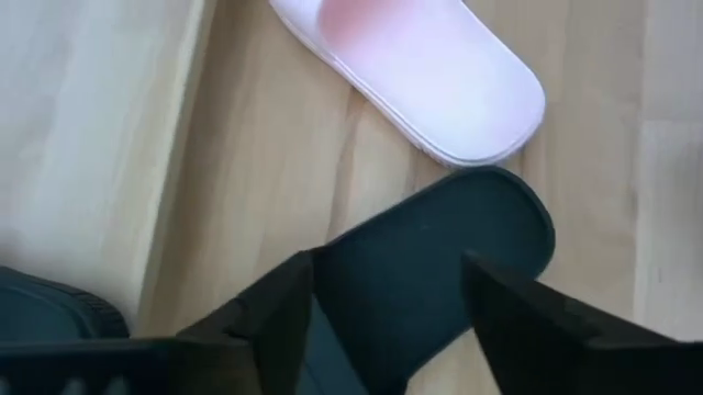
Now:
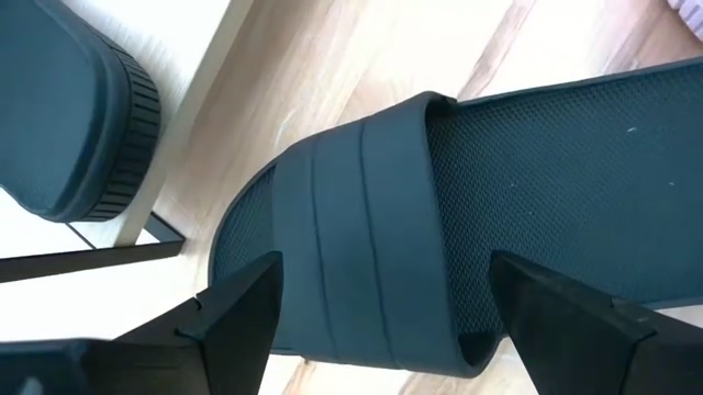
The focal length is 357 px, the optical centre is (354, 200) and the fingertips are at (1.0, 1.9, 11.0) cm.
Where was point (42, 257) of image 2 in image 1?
out of view
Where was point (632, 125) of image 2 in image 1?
[423, 225]
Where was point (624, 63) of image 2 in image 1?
[411, 184]
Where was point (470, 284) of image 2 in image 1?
[374, 355]
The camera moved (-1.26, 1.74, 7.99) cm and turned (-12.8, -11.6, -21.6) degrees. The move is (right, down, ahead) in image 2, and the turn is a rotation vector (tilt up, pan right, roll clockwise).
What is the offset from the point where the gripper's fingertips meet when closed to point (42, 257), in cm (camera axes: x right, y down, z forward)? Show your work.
In image 1: out of view, so can't triangulate
Estimated depth ≈ 14.2 cm
Right of the camera ≈ -12.6 cm
Down from the camera ≈ 2.3 cm
From the fingertips = (right, down, depth) − fingertips = (-12.6, 2.3, 14.2) − (1.0, 1.9, 11.0) = (-13.6, 0.4, 3.2) cm
Between the fingers? no
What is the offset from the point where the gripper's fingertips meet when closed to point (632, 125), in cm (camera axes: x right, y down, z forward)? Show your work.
In image 1: (423, 225)
Lens distortion: small
Without the rotation = (423, 225) rotated by (12.8, 11.6, 21.6) degrees = (501, 185)
Disparity in x = 501 − 632 = -131 px
Pixels from centre = 501 − 354 = 147 px
Depth = (focal length × move right − pixels from centre × move ahead) ÷ disparity = (357 × (-1.26) − 147 × 7.99) ÷ (-131) = (-449.82 − 1174.53) ÷ (-131) = -1624.35 ÷ (-131) = 12.4 cm
Right of the camera ≈ 9.8 cm
Down from the camera ≈ -2.7 cm
From the fingertips = (right, down, depth) − fingertips = (9.8, -2.7, 12.4) − (1.0, 1.9, 11.0) = (8.8, -4.6, 1.4) cm
Between the fingers? no
